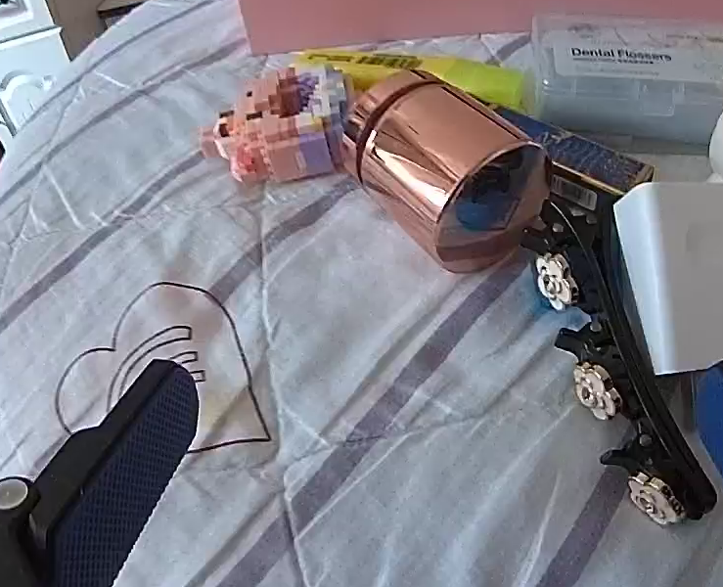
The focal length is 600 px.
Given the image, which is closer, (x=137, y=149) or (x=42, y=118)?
(x=137, y=149)

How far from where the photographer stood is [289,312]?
0.179 metres

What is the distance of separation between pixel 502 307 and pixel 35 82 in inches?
47.38

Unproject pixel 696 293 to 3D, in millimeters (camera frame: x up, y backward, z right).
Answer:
(-3, -132, 81)

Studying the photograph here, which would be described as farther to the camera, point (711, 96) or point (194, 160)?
point (194, 160)

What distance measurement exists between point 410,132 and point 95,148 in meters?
0.156

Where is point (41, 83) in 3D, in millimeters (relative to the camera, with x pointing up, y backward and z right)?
(391, -1052, -667)

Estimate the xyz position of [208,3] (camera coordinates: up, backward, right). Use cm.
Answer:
(17.4, -33.3, -9.9)

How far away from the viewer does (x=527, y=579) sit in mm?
122

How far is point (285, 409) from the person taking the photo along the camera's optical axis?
16.0cm

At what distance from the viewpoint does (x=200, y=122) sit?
9.82 inches

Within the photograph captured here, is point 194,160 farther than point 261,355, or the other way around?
point 194,160

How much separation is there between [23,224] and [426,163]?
0.561 ft

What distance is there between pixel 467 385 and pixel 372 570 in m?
0.055

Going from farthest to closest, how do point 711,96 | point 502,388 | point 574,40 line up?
point 574,40
point 711,96
point 502,388

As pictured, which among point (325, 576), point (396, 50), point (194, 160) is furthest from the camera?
point (396, 50)

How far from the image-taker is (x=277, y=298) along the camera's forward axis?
7.22 inches

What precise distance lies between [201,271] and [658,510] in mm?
151

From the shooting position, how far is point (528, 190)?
0.175 metres

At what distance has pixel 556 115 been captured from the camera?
202 millimetres

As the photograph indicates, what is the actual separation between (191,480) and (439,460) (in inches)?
2.52

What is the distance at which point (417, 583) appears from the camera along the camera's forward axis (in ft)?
0.415

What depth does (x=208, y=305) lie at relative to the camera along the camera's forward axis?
185 mm
